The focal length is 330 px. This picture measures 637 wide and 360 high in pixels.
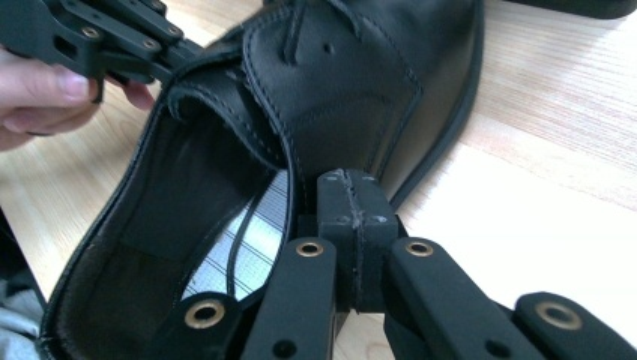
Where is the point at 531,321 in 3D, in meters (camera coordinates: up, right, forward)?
(-0.024, 0.036, 0.055)

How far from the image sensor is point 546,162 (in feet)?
0.51

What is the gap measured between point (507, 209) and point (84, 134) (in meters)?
0.33

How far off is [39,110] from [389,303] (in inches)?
8.38

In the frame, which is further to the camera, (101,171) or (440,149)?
(101,171)

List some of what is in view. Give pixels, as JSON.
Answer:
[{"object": "black leather lace-up shoe", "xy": [338, 90]}]

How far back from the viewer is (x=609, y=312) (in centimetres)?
12.6

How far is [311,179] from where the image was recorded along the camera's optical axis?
105mm

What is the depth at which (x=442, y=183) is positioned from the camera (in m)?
0.17

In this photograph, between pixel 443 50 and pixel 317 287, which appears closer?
pixel 317 287

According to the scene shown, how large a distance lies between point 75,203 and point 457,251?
0.28 meters

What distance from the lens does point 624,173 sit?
5.59 inches

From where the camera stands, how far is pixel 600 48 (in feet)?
0.55

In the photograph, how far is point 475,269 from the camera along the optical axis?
5.80 inches

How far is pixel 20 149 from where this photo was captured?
0.32 meters

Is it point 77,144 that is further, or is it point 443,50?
point 77,144

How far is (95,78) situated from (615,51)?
0.843ft

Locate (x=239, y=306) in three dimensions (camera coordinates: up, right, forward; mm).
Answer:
(-23, -14, 58)
